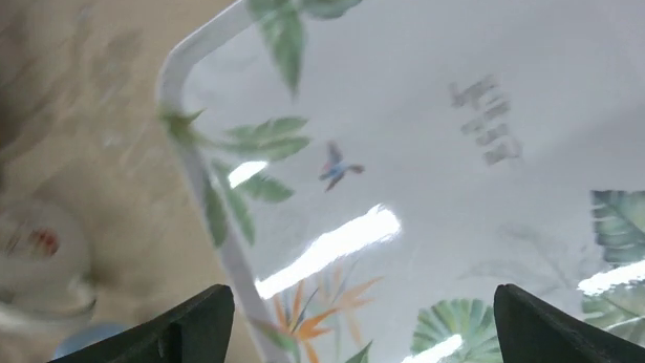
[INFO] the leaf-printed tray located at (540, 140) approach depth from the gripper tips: 14 cm.
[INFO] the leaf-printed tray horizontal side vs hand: Right.
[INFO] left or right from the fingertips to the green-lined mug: Left.
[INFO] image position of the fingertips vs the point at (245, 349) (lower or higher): Higher.
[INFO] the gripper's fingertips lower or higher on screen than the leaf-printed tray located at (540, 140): Lower.
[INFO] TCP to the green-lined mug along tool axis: 12 cm.
